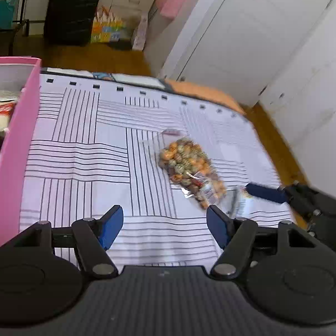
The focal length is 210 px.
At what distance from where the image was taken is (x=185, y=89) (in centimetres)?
54.8

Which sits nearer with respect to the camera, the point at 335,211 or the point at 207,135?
the point at 335,211

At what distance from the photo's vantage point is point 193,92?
547 mm

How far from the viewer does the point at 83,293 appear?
47 mm

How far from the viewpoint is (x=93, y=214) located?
260mm

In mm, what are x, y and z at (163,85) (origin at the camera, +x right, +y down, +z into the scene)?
(-13, -219, 520)

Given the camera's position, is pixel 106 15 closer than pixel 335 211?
No

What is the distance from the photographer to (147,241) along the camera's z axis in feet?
0.883

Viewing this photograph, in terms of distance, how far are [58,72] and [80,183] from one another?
11.68 inches

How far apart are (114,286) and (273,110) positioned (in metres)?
1.825

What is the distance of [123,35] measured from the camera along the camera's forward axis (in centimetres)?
143.4

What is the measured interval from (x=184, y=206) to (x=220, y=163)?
141 mm

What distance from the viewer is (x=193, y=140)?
1.384ft

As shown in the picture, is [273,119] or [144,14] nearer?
[144,14]

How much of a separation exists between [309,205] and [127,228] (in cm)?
23.0

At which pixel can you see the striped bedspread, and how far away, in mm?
(81, 162), 295 mm

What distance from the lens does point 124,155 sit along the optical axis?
0.333 metres

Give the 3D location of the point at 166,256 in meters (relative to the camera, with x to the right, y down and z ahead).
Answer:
(-0.002, 0.122, 0.267)

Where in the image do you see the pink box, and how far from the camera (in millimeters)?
(10,162), 174 millimeters
